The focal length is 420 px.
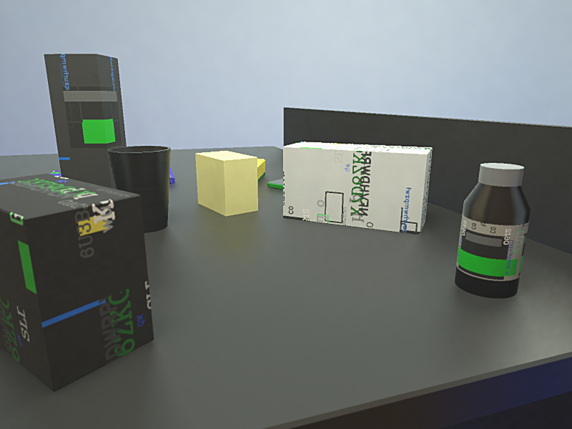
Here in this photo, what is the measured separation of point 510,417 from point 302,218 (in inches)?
15.20

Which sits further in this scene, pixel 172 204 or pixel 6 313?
pixel 172 204

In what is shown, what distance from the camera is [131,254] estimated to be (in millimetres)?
245

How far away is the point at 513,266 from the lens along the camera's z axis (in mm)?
320

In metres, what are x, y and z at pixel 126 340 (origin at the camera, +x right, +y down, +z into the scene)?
(-0.096, 0.076, 0.252)

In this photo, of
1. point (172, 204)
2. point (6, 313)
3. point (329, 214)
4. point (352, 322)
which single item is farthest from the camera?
point (172, 204)

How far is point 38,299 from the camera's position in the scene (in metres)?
0.206

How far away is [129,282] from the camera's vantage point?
24.7 cm

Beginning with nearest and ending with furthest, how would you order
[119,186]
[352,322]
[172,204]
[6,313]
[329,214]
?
[6,313] → [352,322] → [119,186] → [329,214] → [172,204]

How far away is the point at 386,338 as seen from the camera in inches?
10.70

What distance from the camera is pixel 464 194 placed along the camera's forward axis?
606 millimetres

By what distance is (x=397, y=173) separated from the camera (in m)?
0.469

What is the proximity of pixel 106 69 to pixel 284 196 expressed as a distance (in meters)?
0.297

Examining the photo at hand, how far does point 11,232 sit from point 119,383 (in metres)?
0.097

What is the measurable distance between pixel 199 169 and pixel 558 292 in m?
0.448

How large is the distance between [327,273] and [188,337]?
14.4 cm

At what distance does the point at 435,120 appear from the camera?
2.136 ft

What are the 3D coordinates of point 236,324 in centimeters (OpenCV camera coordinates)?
(-3.4, 7.6, 28.9)

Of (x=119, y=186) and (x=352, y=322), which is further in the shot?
(x=119, y=186)

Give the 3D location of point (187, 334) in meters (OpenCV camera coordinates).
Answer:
(-0.065, 0.079, 0.275)

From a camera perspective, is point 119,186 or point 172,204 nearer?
point 119,186

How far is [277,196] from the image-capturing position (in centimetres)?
65.8

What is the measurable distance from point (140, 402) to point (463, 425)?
0.603m
